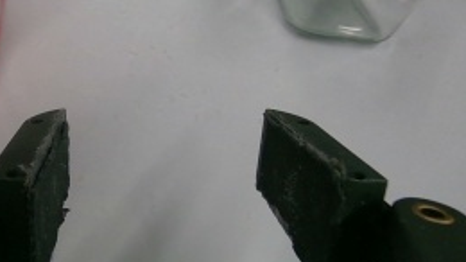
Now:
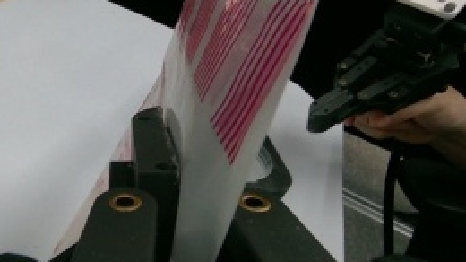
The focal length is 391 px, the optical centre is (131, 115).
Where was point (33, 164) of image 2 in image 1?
out of view
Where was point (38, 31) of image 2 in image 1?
out of view
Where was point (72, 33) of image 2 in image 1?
out of view
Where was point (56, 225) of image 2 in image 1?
[146, 0]
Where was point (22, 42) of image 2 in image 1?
out of view
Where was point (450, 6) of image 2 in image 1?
out of view
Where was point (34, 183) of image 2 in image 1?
out of view
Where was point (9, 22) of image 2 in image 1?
out of view
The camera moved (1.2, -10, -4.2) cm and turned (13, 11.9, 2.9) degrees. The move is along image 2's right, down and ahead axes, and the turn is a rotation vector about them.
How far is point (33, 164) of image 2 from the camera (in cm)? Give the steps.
Match in image 1: out of view, so can't triangulate
Depth ≈ 34.5 cm
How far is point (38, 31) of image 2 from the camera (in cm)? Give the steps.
Match in image 1: out of view, so can't triangulate
Depth ≈ 52.7 cm
